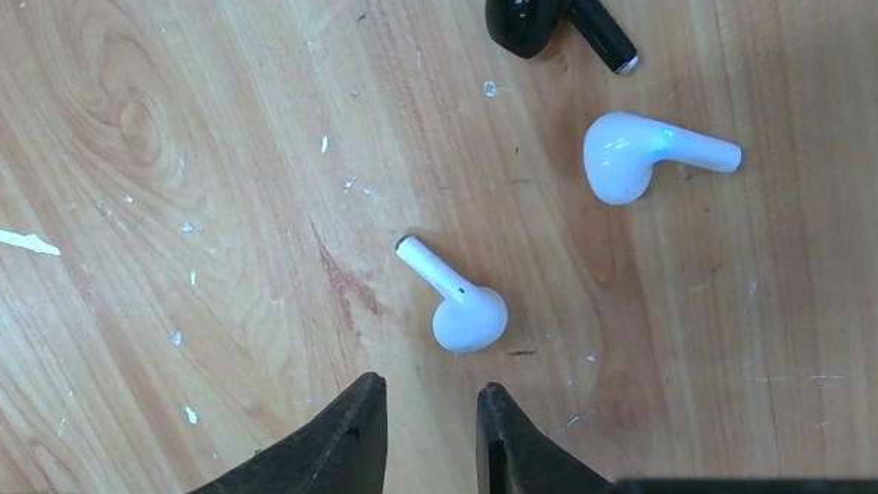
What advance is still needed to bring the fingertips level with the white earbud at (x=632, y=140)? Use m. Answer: 0.024 m or so.
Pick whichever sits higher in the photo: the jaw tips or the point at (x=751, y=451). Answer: The jaw tips are higher in the photo.
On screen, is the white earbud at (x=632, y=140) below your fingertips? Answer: No.
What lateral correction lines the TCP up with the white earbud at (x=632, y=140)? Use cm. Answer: That's 4.1 cm to the right.
